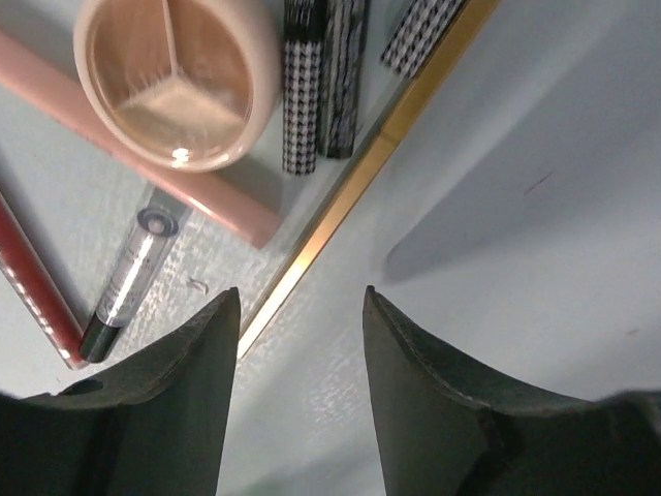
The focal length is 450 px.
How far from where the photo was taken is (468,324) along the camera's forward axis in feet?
0.530

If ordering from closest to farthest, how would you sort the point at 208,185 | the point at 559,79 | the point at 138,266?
the point at 559,79, the point at 208,185, the point at 138,266

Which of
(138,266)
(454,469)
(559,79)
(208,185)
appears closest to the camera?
(454,469)

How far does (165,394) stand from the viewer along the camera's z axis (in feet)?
0.222

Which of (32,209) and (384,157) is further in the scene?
(32,209)

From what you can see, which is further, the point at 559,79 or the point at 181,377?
the point at 559,79

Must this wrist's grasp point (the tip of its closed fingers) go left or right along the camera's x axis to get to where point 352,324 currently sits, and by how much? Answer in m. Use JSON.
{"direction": "right", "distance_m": 0.019}

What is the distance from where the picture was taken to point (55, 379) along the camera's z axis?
231mm

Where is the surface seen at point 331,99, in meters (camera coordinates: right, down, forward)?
(0.000, -0.037, 0.111)

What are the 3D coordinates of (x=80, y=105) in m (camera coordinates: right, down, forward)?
(-0.070, -0.040, 0.120)

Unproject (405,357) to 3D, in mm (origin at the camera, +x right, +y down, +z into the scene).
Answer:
(15, 22, 89)

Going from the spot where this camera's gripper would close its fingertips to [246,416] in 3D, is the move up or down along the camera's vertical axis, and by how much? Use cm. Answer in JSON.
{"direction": "down", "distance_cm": 6.9}

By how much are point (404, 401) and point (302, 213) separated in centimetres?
7.1

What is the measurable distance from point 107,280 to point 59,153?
0.056 meters

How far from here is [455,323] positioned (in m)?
0.162

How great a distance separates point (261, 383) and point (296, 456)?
0.213 feet

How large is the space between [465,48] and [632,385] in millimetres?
141

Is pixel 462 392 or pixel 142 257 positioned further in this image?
pixel 142 257

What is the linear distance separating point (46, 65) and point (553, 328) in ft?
0.582

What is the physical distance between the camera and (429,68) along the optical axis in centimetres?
10.7

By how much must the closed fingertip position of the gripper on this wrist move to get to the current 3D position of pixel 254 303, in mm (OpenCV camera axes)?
(-19, 4, 21)

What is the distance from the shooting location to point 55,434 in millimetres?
43

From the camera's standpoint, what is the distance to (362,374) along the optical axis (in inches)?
7.41

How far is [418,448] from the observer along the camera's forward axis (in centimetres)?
7.8

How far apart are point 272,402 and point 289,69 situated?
0.157m

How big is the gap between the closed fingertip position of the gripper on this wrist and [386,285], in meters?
0.031

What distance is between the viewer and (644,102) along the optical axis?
0.109m
